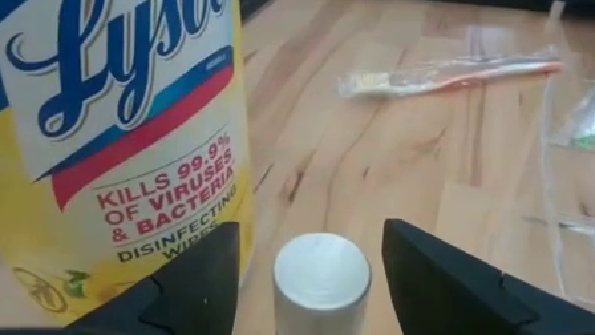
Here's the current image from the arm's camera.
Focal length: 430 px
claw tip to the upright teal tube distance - 2.4 cm.
